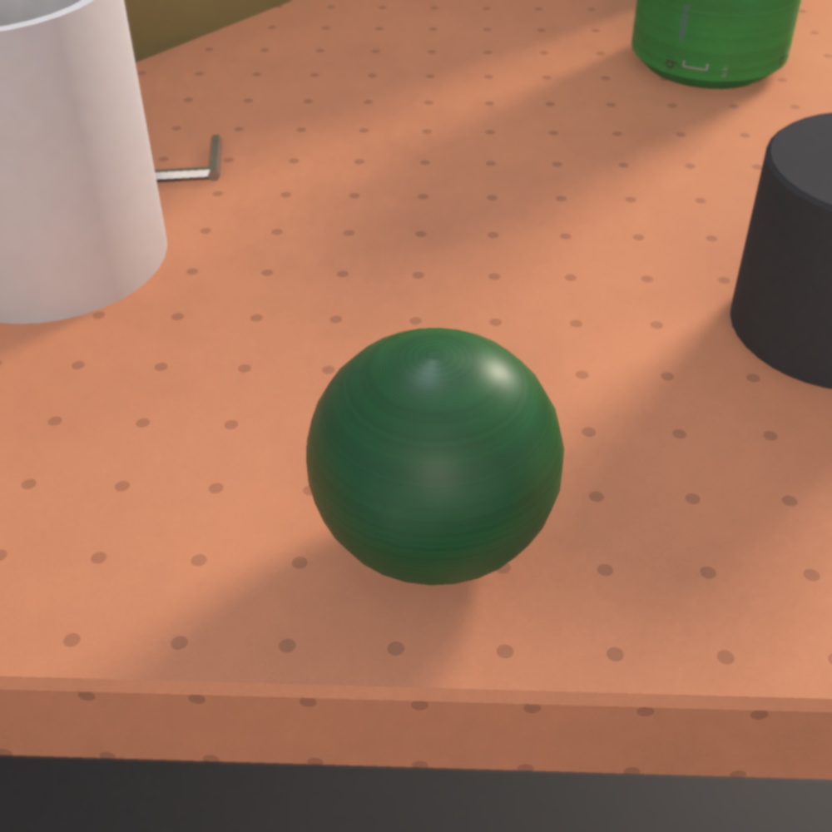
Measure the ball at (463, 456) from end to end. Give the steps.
Physical size ≈ 5.4 cm
Endpoints: (306, 456), (563, 456)
Size in pixels = 563 - 306 = 257 px
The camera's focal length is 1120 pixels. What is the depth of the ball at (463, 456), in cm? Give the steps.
Depth = focal length · physical size / size in pixels = 1120 · 5.4 / 257 = 23.5 cm
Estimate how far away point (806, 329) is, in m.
0.298
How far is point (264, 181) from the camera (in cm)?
39.3
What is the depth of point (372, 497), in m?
0.223
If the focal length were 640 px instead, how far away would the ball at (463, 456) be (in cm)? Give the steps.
Depth = focal length · physical size / size in pixels = 640 · 5.4 / 257 = 13.4 cm
